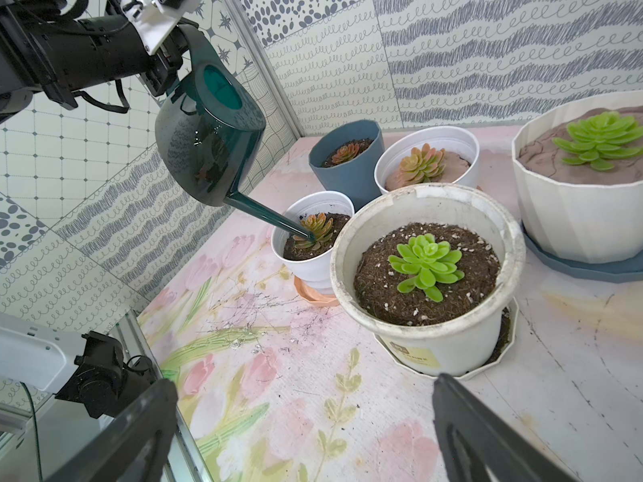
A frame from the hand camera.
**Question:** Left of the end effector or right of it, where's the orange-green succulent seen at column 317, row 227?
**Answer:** Right!

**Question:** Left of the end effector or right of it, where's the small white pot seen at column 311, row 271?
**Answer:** Right!

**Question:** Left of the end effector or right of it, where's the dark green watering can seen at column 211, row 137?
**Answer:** Left!

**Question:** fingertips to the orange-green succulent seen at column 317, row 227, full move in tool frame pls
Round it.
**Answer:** It's 2 cm right, 8 cm down and 29 cm forward.

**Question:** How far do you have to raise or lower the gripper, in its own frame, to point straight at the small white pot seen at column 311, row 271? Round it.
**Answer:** For the arm to point straight at the small white pot seen at column 311, row 271, its up/down shift in the gripper frame is 11 cm down.

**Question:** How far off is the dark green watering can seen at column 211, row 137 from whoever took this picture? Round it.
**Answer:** That's 34 cm.

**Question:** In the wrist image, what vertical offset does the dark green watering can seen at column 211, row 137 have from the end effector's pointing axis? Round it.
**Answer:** I'd say 4 cm up.

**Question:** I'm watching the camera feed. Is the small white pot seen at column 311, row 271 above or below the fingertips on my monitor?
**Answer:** The small white pot seen at column 311, row 271 appears above the fingertips in the picture.

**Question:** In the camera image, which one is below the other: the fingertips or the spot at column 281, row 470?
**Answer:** The spot at column 281, row 470 appears below the fingertips in the camera image.

